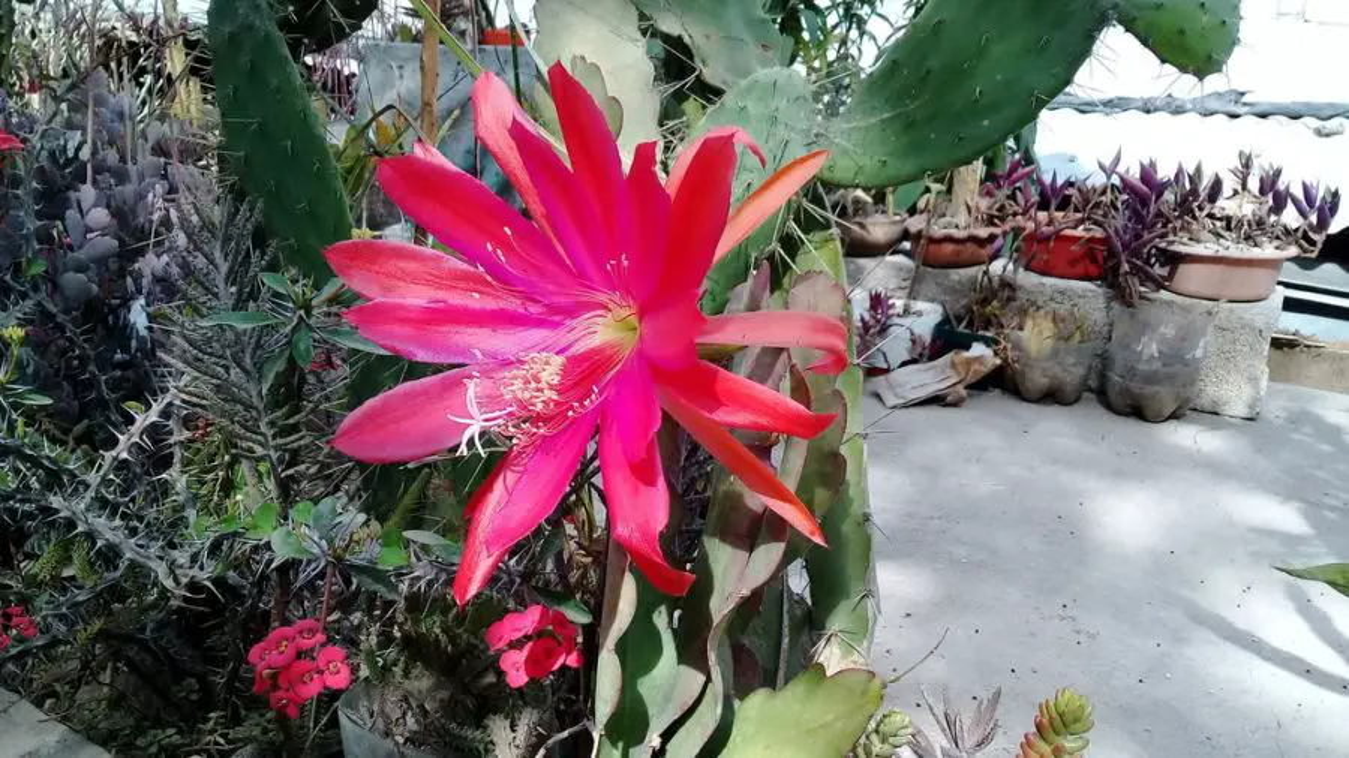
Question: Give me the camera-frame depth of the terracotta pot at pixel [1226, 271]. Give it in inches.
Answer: Its depth is about 93.9 in.

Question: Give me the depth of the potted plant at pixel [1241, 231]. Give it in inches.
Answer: Its depth is about 95.6 in.

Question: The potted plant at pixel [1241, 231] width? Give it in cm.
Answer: I'd estimate 35.0 cm.

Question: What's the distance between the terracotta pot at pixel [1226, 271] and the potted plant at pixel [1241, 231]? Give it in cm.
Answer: ~10.5 cm

